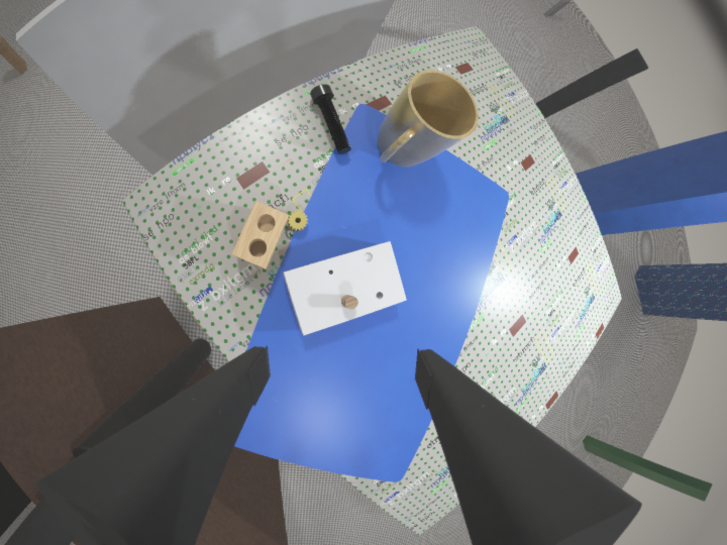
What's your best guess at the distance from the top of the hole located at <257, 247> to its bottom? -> 0.9 inches
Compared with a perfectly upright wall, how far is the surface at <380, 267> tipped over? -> 90°
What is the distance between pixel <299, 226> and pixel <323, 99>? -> 7.2 inches
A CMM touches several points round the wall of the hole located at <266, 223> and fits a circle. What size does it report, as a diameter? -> 0.8 inches
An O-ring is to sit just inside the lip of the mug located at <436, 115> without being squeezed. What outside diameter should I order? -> 3.5 inches
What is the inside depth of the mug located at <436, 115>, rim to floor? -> 5.0 inches
